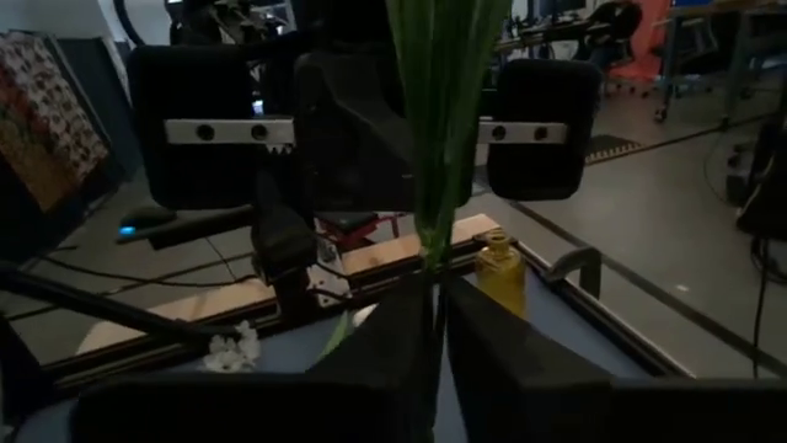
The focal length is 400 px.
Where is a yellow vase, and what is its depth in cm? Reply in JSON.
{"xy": [497, 273], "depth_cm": 50.1}
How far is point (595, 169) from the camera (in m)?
3.01
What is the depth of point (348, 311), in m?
0.60
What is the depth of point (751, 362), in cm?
138.1
